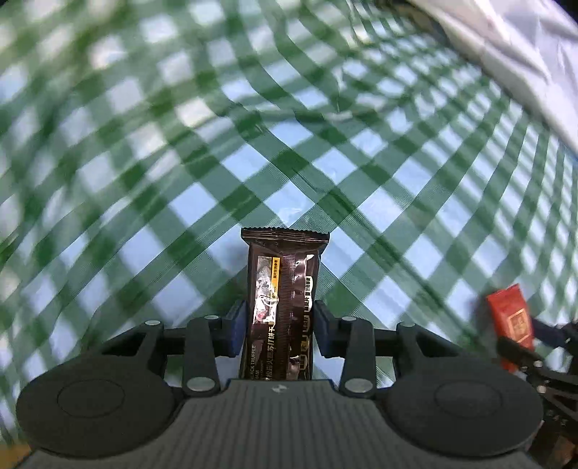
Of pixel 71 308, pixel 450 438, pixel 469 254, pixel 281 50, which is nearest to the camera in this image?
pixel 450 438

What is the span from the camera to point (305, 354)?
13.7 cm

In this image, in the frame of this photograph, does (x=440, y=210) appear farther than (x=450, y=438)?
Yes

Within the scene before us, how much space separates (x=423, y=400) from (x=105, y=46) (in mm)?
324

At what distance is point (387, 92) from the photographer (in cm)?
27.7

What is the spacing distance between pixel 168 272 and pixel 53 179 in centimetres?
15.2

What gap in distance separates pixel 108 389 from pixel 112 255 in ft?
0.579

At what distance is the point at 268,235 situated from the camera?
0.157 m

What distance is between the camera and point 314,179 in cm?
22.5

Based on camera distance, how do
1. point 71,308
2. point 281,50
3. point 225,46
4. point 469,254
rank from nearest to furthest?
point 71,308, point 469,254, point 225,46, point 281,50

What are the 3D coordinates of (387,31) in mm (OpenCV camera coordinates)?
(196, -390, 357)

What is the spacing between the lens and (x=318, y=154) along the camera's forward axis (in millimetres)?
235

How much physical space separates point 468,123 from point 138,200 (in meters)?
0.406

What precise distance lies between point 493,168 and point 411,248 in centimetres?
18.7

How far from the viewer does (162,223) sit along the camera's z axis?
20.6cm

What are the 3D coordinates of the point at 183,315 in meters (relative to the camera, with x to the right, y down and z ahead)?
(-0.071, 0.054, 0.181)

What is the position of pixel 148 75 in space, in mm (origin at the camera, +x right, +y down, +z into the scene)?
(-133, -166, 208)

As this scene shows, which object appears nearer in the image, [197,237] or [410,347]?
[410,347]

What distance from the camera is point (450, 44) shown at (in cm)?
38.2

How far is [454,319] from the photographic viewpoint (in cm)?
18.3

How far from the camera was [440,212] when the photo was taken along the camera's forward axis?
0.716ft

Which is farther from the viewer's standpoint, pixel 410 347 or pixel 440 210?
pixel 440 210

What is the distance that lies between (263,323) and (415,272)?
13.3 cm
